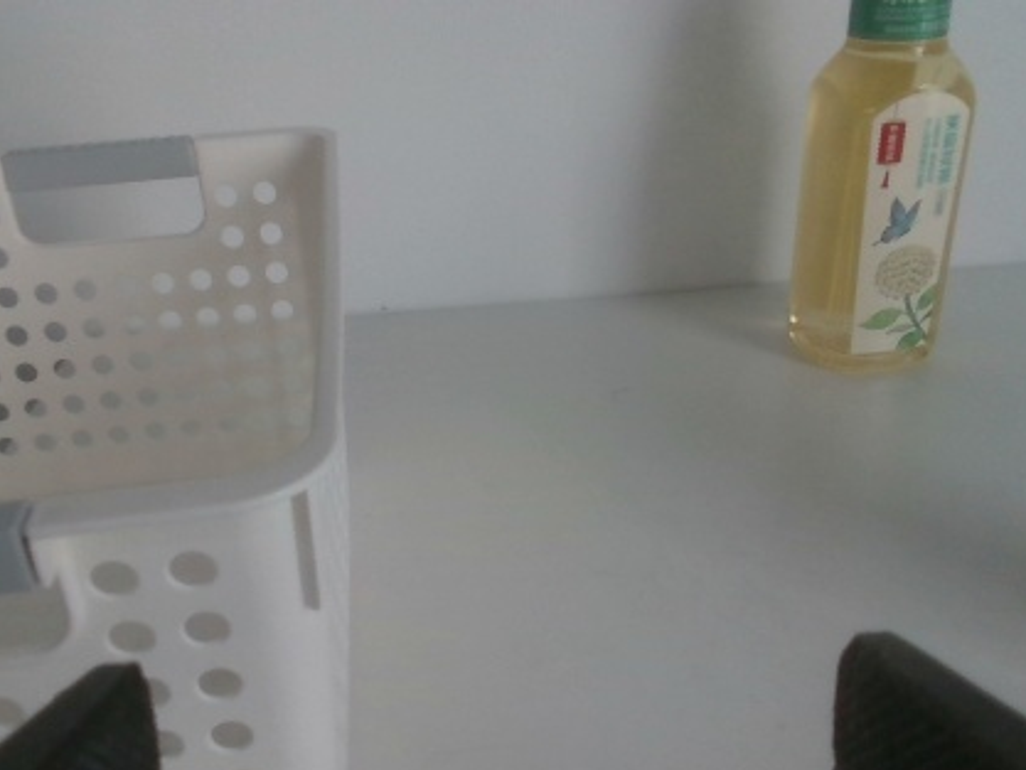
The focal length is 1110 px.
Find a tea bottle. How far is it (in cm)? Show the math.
Pixel: (884, 200)
Edge pixels: (803, 174), (960, 191)
Size in pixels = sqrt((960 - 803)^2 + (191 - 174)^2) = 158 px
Actual size ≈ 6.6 cm
Depth = focal length * actual size / size in pixels = 1110 * 6.6 / 158 = 46.4 cm
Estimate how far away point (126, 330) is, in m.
0.44
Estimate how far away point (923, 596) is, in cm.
38.1
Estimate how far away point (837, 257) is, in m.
0.50
